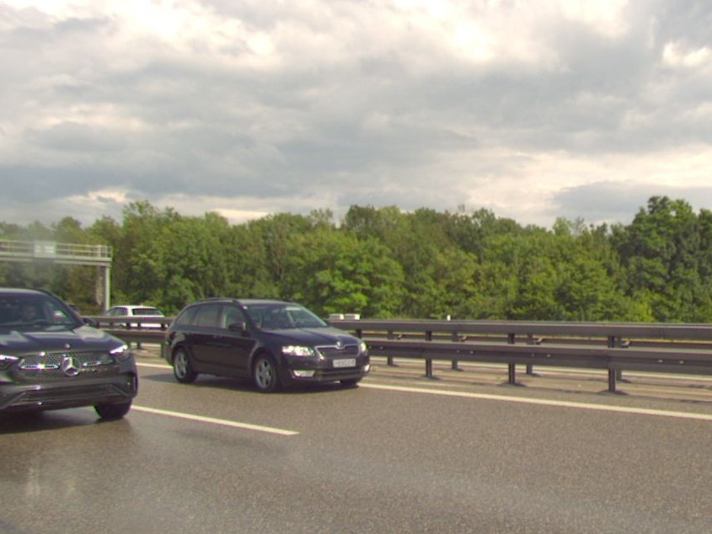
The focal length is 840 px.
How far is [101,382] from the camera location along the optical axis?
1090cm

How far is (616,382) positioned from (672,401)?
9.39 feet

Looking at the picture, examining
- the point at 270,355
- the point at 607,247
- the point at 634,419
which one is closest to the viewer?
the point at 634,419

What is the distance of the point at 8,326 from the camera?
12.7 metres

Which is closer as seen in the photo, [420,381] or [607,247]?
[420,381]

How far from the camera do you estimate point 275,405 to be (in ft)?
39.5

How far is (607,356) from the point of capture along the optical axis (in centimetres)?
1188

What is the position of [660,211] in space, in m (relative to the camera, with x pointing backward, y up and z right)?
(-66.55, 4.49, 25.04)

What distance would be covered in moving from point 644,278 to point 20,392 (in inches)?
2312

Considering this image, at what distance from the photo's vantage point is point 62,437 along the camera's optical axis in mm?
10148

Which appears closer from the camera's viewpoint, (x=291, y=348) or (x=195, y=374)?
(x=291, y=348)

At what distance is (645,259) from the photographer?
64.8m

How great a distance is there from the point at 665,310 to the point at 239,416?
2210 inches

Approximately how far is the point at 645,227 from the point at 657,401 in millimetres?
57718

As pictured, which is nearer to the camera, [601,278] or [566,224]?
[601,278]

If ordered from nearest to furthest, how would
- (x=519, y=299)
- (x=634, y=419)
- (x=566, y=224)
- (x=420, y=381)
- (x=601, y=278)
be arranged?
(x=634, y=419) < (x=420, y=381) < (x=601, y=278) < (x=519, y=299) < (x=566, y=224)

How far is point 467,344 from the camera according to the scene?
14.1 meters

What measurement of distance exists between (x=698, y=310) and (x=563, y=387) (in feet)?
174

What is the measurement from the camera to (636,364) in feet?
37.7

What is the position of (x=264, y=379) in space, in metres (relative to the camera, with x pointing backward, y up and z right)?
(-13.31, -1.69, -1.34)

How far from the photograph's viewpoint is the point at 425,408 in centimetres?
1113

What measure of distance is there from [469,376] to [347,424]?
22.8 feet

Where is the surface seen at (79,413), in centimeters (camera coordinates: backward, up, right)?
(-1149, -183, -346)
